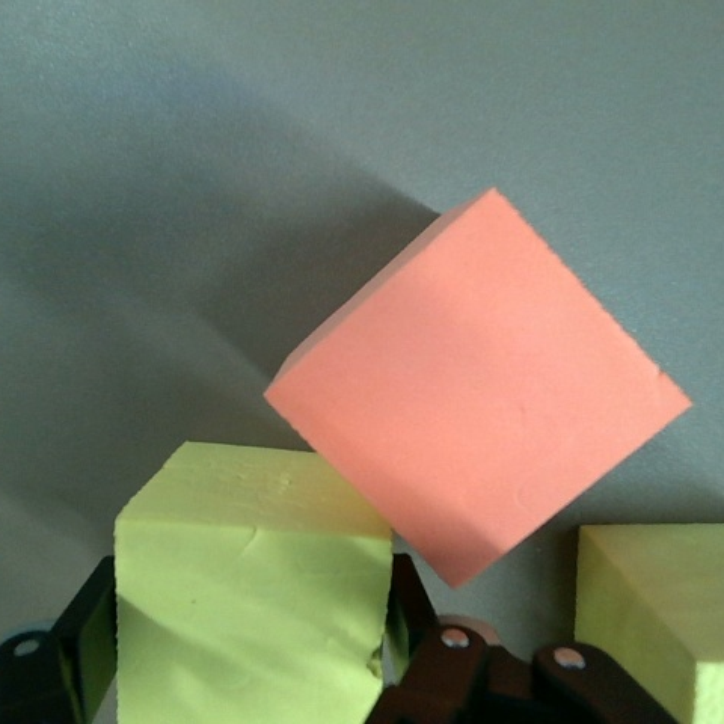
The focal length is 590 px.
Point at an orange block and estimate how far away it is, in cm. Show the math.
Position in the image: (471, 391)
Edge pixels: (364, 494), (585, 292)
Apparent size = √((585 − 364)² + (494 − 292)²) = 299 px
True size ≈ 5.7 cm
Distance from the camera = focal length × true size ÷ apparent size = 590 × 5.7 ÷ 299 = 11.2 cm
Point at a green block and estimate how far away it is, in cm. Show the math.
Position in the image: (254, 557)
Edge pixels: (116, 582), (388, 582)
Apparent size = 388 − 116 = 272 px
True size ≈ 5.9 cm
Distance from the camera = focal length × true size ÷ apparent size = 590 × 5.9 ÷ 272 = 12.8 cm
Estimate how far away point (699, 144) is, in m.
0.159
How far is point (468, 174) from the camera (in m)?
0.166
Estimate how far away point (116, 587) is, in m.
0.127
